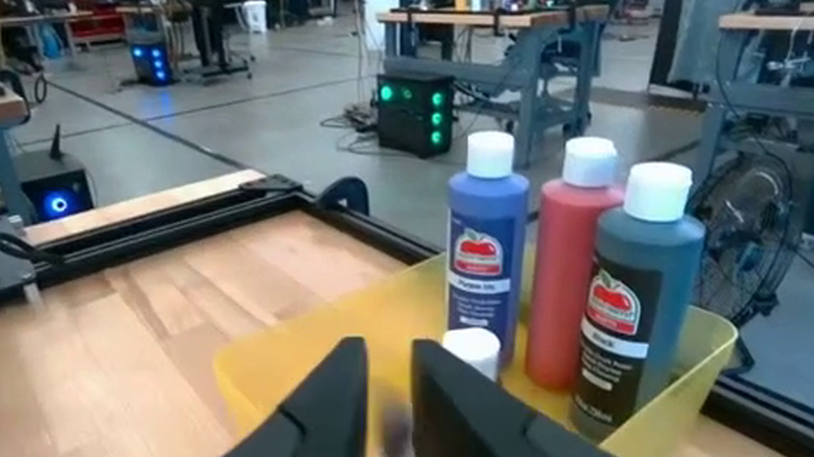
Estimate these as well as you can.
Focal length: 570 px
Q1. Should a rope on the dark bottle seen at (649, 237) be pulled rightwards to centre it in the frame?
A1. no

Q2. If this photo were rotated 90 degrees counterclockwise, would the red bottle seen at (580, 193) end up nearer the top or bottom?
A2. top

